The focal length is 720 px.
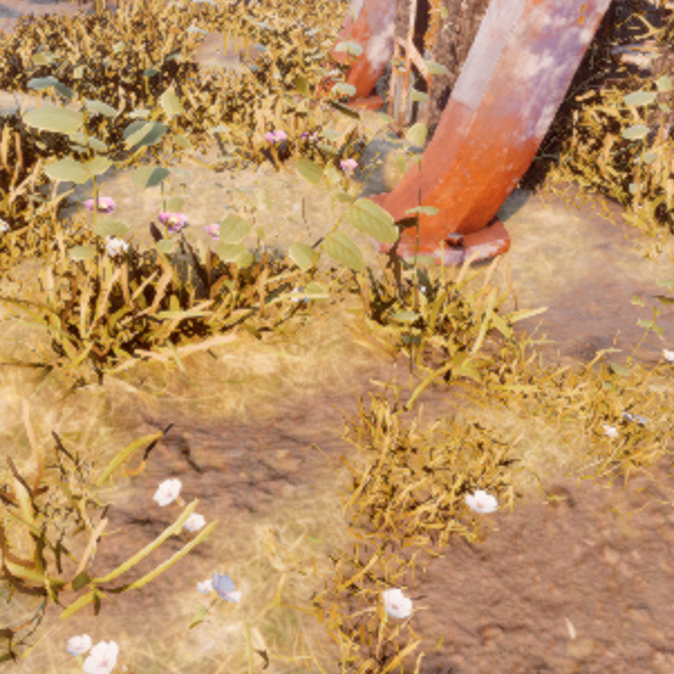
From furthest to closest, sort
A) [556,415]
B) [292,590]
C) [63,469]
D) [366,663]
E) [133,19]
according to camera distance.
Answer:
[133,19] → [556,415] → [63,469] → [292,590] → [366,663]

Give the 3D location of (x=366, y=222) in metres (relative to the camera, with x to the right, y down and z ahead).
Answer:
(0.29, -1.12, 7.08)

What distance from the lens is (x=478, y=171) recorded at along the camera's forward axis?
435 inches

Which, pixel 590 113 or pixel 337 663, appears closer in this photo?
pixel 337 663

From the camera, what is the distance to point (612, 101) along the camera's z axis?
44.4ft

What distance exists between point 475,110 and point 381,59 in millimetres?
8189

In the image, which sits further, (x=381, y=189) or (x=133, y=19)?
(x=133, y=19)

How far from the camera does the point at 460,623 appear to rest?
5.58 meters

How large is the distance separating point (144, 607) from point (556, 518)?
12.0 feet

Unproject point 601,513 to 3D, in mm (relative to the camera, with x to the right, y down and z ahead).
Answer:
(2435, 1634, 6599)

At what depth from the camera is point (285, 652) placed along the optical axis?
5.03m

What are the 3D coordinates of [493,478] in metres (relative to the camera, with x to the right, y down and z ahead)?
(1.41, 1.27, 6.43)

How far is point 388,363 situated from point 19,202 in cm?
624

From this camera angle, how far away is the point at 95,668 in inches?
177

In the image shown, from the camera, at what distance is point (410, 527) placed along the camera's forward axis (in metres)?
6.22

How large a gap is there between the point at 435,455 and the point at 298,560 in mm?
2009

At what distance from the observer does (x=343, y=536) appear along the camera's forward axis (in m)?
5.98

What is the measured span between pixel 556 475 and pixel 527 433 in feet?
1.89

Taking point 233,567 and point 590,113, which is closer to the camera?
point 233,567

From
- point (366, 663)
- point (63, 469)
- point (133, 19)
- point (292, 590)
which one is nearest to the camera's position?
point (366, 663)

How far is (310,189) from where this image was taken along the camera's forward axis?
12.9 metres

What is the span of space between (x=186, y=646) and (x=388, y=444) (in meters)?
2.79

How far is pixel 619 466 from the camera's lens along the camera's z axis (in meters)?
7.03
